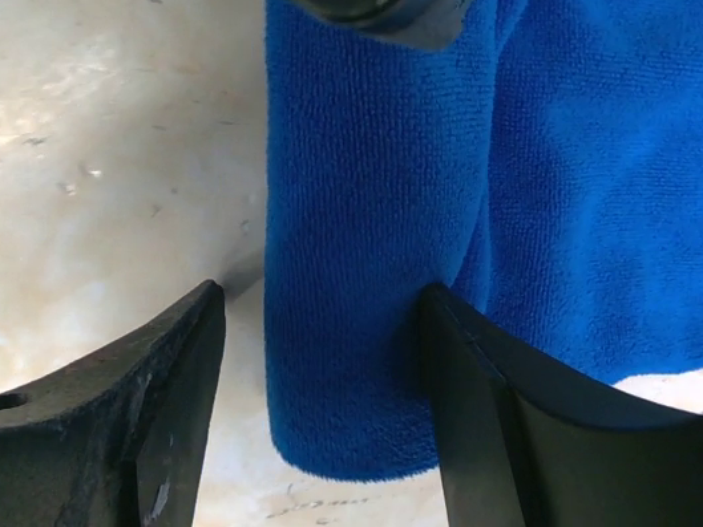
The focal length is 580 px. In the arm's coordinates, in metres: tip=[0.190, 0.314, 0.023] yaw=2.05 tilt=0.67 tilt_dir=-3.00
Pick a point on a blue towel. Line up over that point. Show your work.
Blue towel: pixel (622, 165)
Where the gripper would land: (324, 291)
Offset right in the picture ≈ 0.083 m
Offset up in the picture ≈ 0.031 m
Picture right, in the arm's axes = (cos(yaw), sin(yaw)) = (cos(2.05), sin(2.05)) = (-0.461, 0.887)
Picture up, in the arm's axes = (-sin(yaw), cos(yaw)) = (-0.887, -0.461)
Move = offset right × picture right + offset up × picture up = 0.083 × (-0.461, 0.887) + 0.031 × (-0.887, -0.461) = (-0.066, 0.059) m
New position = tip + move = (0.190, 0.314) + (-0.066, 0.059) = (0.124, 0.373) m
Length of the move = √((-0.066)² + 0.059²) = 0.089 m
Already lined up (within 0.02 m)? 0.089 ≥ 0.02, so no
